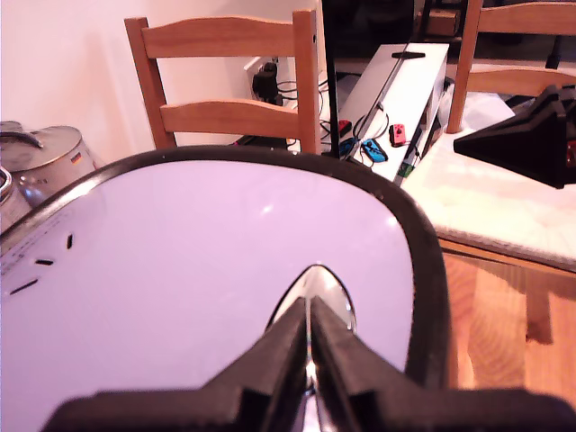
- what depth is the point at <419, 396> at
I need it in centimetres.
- 5.6 cm.
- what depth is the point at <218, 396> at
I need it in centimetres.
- 5.8 cm.
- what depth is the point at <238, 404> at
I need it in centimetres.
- 5.6 cm.
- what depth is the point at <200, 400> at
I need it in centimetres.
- 5.7 cm.
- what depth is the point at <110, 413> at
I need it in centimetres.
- 5.5 cm.
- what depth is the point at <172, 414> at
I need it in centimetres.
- 5.5 cm.
